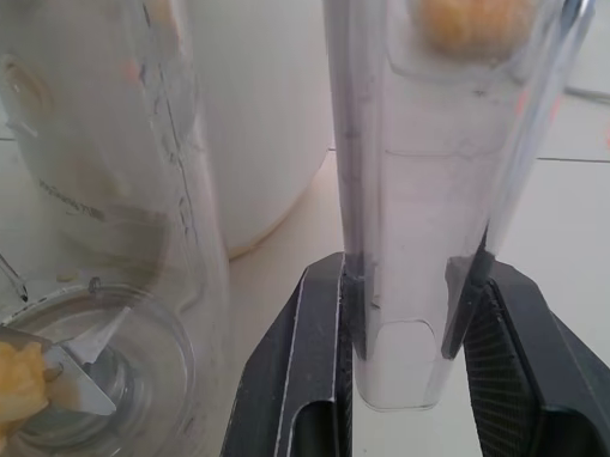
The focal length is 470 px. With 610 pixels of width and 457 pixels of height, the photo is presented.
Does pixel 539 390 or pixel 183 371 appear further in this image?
pixel 183 371

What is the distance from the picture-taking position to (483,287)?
0.245 ft

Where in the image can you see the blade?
[80,355]

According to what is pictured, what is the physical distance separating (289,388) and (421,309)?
0.027m

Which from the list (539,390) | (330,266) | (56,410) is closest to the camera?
(539,390)

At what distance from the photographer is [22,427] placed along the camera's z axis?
0.414 ft

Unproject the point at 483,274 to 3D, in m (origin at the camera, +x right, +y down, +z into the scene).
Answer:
(0.028, 0.007, 0.074)

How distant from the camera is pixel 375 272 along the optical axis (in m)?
0.073

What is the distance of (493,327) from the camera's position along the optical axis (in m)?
0.069

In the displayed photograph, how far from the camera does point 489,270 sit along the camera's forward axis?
2.94 inches

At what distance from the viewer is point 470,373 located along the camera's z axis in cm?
7.9

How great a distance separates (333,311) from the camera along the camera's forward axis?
7.0 cm

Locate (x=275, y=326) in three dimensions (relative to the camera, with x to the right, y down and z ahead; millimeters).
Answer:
(-4, 14, 70)

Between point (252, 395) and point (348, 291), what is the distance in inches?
0.96

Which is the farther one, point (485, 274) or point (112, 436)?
point (112, 436)

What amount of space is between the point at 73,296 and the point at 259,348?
5.05 inches

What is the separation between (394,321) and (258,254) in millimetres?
131

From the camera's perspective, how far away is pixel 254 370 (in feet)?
0.210
